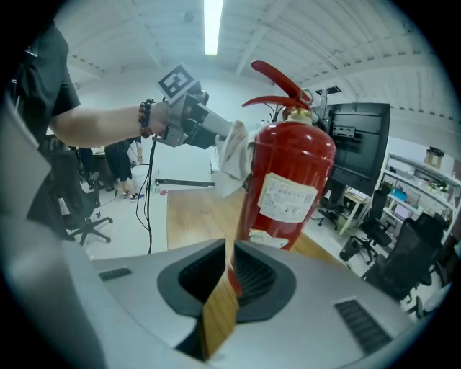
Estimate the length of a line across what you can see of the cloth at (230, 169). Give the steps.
Physical size: about 14.6 cm
Edge pixels: (225, 196), (240, 122)
Size in pixels = sqrt((240 - 225)^2 + (196 - 122)^2) = 76 px
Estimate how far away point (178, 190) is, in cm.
71.5
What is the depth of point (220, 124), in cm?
18.2
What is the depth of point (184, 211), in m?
0.521
